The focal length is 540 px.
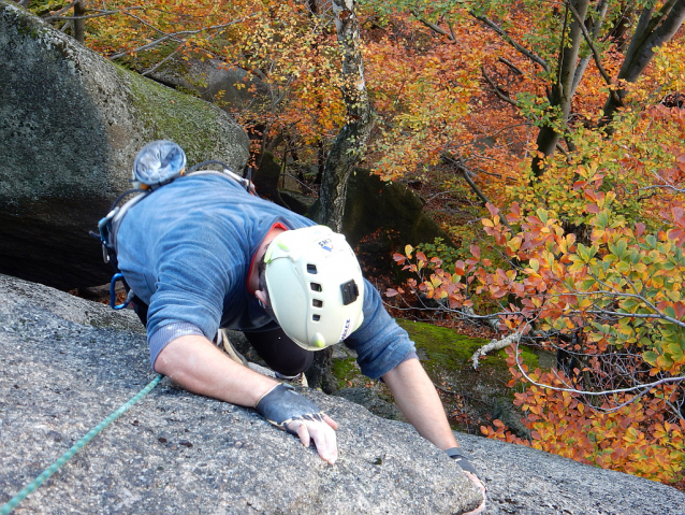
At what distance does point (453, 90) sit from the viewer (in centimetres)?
845

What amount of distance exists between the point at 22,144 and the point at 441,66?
20.0 ft

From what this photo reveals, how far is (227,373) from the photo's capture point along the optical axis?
2264 mm

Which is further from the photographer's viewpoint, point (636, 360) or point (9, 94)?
point (636, 360)

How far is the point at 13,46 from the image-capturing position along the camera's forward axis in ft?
15.5

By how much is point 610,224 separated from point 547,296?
1958mm

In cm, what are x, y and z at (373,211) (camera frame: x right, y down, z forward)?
(65, -99, 1158)

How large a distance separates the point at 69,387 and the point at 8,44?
3745mm

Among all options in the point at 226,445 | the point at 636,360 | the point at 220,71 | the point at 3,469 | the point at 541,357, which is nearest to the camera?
the point at 3,469

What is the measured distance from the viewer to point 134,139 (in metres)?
5.34

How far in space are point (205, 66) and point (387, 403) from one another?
896cm

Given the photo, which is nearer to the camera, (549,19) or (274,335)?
(274,335)

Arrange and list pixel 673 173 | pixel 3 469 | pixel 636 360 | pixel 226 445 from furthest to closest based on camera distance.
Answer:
pixel 636 360 → pixel 673 173 → pixel 226 445 → pixel 3 469

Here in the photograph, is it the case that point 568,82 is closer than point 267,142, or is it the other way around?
point 568,82

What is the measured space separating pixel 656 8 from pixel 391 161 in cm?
505

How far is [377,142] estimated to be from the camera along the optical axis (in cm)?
811

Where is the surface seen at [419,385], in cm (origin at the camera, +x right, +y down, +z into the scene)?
(39, 65, 275)

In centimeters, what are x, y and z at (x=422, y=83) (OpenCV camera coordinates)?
(121, -264, 822)

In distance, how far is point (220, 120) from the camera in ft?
21.6

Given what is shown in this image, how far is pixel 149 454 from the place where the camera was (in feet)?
6.48

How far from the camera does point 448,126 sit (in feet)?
27.1

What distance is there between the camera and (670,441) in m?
4.59

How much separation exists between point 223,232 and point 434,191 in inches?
503
